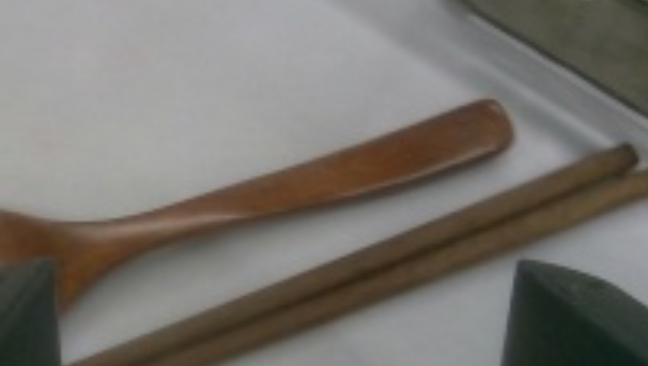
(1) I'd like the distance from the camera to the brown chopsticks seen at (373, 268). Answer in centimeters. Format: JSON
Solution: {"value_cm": 17.1}
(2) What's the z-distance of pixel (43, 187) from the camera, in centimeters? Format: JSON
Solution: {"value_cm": 16.8}
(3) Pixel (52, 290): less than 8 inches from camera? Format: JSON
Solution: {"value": true}
